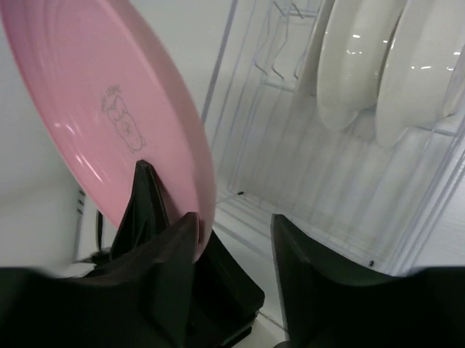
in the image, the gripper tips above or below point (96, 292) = above
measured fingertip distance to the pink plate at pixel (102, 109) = 0.123 m
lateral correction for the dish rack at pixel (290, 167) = right
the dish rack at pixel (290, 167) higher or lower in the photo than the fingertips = higher
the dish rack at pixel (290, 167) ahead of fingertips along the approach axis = 0.227 m
